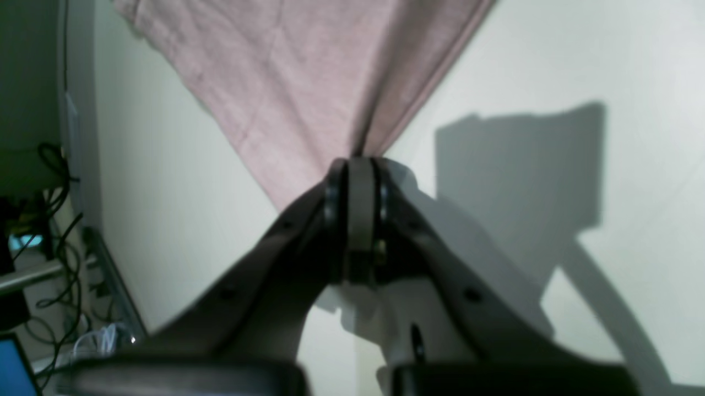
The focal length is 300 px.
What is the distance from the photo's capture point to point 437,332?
66 mm

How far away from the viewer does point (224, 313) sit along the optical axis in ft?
0.186

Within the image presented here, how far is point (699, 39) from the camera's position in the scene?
7.7cm

